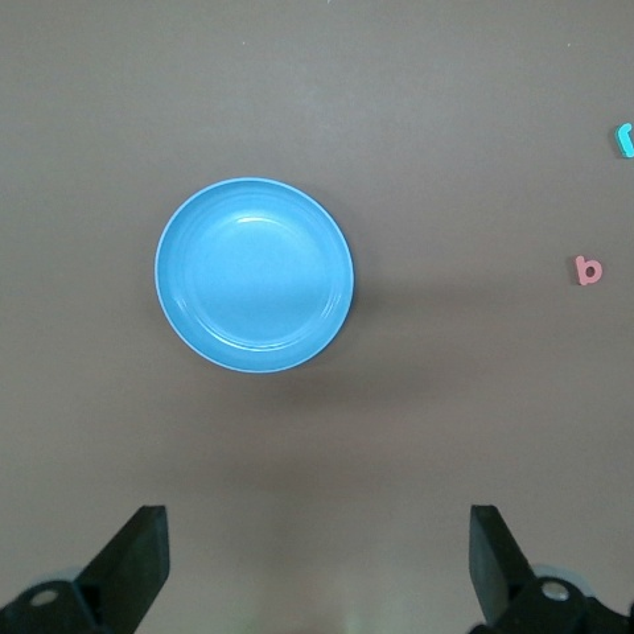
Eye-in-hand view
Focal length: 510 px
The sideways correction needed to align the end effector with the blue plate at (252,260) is 9.2 cm left.
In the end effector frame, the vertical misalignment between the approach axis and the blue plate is 9.3 cm up.
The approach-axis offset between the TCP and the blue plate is 36.7 cm.
